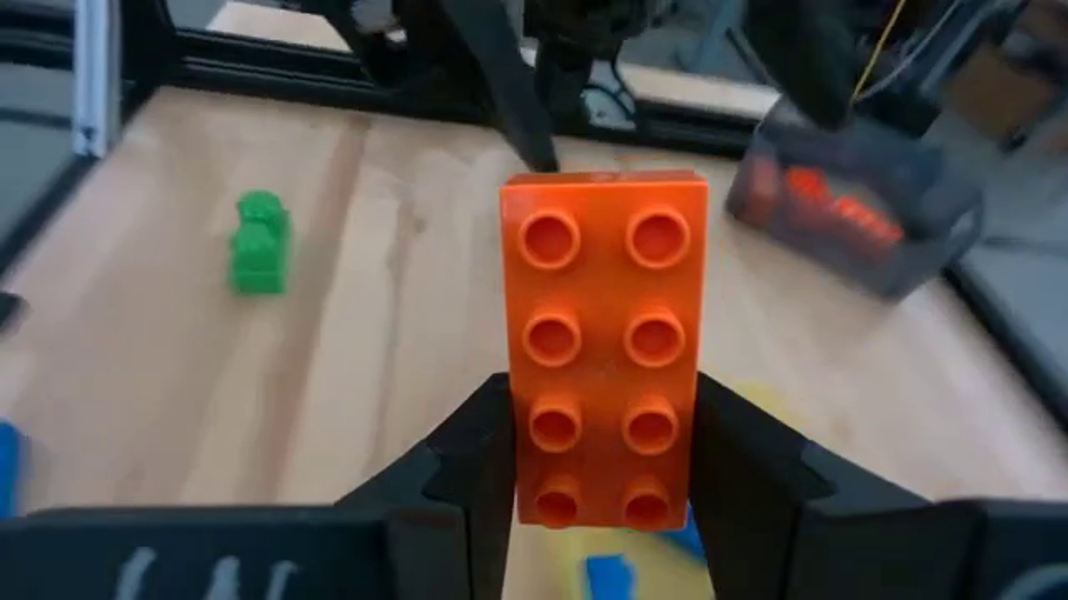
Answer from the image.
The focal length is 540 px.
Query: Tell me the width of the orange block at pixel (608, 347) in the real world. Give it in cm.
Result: Something like 3.1 centimetres.
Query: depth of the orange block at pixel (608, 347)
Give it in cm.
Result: I'd estimate 8.9 centimetres.
